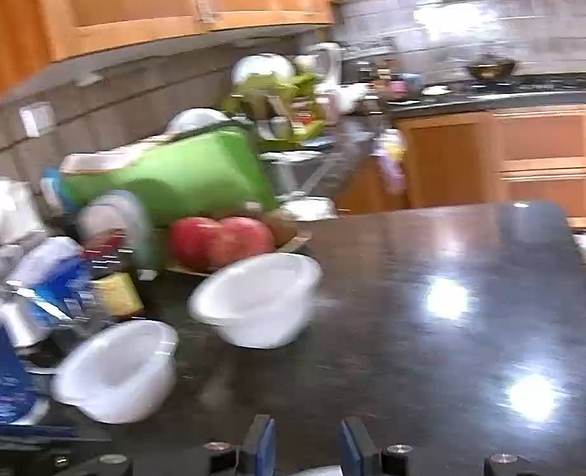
What is the depth value of the point at (501, 64)?
Options: 241.8 cm | 156.3 cm | 374.0 cm | 578.5 cm
241.8 cm
which of the point at (120, 23) and the point at (137, 362) does the camera see from farther away
Options: the point at (120, 23) | the point at (137, 362)
the point at (120, 23)
From this vantage point, how far off is the point at (137, 395)?
Options: 19.3 cm | 82.6 cm | 40.0 cm | 9.3 cm
40.0 cm
Distance, the point at (129, 184) to the point at (139, 217)?
Options: 21.4 cm | 12.9 cm | 35.5 cm
12.9 cm
What's the distance from my viewpoint to the point at (129, 184)?
Options: 53.0 cm | 85.8 cm | 138.9 cm
85.8 cm
